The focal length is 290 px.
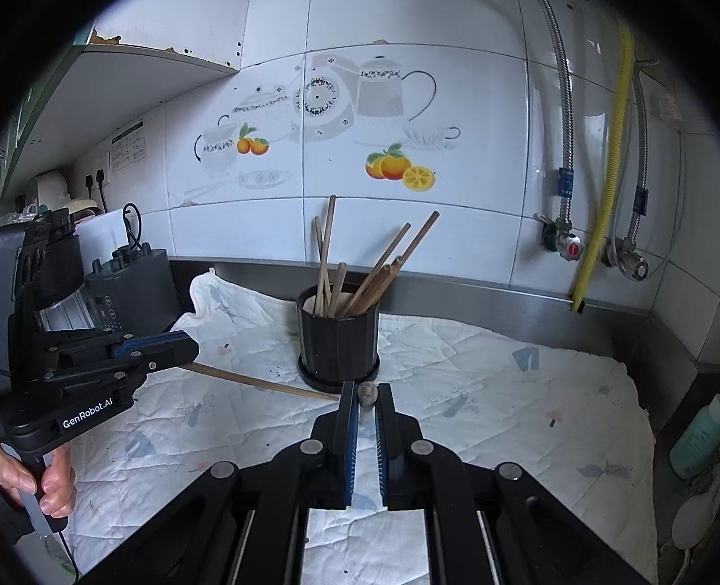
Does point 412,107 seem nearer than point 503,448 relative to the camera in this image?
No

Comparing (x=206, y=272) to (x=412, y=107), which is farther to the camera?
(x=206, y=272)

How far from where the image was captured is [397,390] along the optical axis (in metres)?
0.357

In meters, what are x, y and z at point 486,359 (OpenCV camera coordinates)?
(0.188, 0.097, 0.387)

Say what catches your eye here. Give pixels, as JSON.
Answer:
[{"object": "teal soap bottle", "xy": [701, 433]}, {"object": "yellow hose", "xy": [611, 179]}]

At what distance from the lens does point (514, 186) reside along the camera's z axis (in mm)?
349

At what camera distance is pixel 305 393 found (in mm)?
350

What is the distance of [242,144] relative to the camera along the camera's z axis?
16.39 inches

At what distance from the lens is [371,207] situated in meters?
0.416

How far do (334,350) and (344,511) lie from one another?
0.599 feet

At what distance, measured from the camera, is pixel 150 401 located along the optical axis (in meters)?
0.303

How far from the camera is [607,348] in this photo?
361mm

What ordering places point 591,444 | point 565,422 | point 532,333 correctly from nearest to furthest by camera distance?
1. point 591,444
2. point 565,422
3. point 532,333

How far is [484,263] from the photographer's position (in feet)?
1.331

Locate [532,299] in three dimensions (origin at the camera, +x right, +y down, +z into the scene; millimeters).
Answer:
(259, 7, 376)

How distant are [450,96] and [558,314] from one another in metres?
0.363

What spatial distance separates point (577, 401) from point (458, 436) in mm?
197

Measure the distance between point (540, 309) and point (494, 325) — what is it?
79 mm
